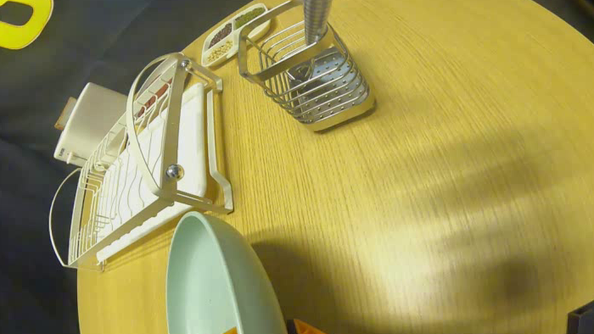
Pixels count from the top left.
### the depth at the spot at (191,167)? Roughly is fine. Spell it out.
thirty-two centimetres

### Between the wooden table near (471,179) and the white box near (91,121), which is nearer the lens?
the wooden table

### Depth-wise, which is further back, the spot at (462,217) or the spot at (276,220)?
the spot at (276,220)

### In this picture, how far from the camera is the spot at (111,292)? Roughly is fine. Spell it out.
thirty-eight centimetres

### How far does the camera sit from the spot at (265,8)? Roughly is fine. Spell it out.
forty-four centimetres

### the depth at the spot at (63,237)? Roughly is fine. Spell it out.
seventy-five centimetres

